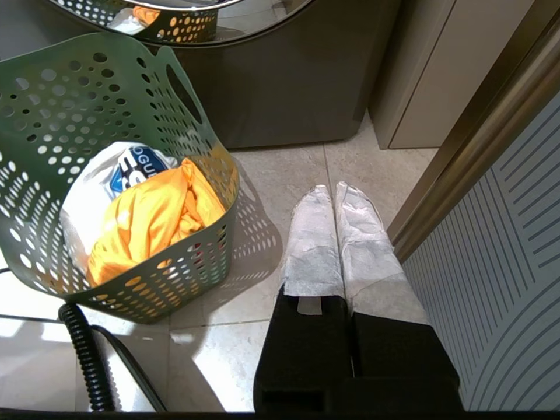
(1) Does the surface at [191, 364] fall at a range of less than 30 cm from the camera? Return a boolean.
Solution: False
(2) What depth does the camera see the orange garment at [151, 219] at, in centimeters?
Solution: 60.5 cm
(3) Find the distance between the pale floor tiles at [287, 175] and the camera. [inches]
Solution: 33.0 in
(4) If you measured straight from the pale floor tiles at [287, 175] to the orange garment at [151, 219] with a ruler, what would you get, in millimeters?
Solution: 334 mm
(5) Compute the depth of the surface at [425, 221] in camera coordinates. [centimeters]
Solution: 31.8 cm
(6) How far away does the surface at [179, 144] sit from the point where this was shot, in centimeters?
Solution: 67.4 cm
